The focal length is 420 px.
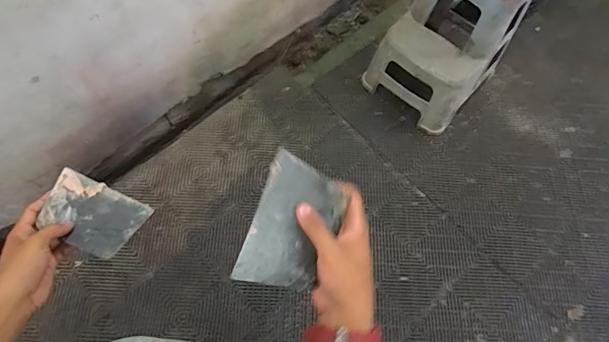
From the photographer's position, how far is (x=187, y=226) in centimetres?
166.5

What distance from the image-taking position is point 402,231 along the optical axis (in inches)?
65.44

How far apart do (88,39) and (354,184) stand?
107.9cm

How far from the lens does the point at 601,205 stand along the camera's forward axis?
5.600 ft

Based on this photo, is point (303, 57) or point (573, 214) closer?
point (573, 214)

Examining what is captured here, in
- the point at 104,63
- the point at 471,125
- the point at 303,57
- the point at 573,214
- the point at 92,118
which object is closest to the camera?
the point at 104,63

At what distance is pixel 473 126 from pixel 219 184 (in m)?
1.158

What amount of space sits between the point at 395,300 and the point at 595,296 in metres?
0.759

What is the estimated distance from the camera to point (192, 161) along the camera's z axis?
177.4cm

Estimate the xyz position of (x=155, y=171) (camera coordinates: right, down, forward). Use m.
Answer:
(-0.626, 0.003, 1.751)

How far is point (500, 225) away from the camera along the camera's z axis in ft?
5.524

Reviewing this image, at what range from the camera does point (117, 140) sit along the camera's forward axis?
1688 millimetres

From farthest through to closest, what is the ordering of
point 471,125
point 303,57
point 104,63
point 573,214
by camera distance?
point 303,57, point 471,125, point 573,214, point 104,63

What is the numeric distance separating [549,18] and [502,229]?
115.7 cm

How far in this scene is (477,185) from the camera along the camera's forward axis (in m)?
1.749

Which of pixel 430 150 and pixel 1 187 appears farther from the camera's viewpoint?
pixel 430 150

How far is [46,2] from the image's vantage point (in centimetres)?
111.4

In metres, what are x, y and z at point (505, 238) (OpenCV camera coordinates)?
(0.807, 0.273, 1.664)

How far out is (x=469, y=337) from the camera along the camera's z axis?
1511 mm

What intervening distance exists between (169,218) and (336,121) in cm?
83.0

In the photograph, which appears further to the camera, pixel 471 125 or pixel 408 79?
pixel 471 125

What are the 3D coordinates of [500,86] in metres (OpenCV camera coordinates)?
(0.908, -0.394, 1.924)

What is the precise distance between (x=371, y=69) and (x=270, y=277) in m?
1.502
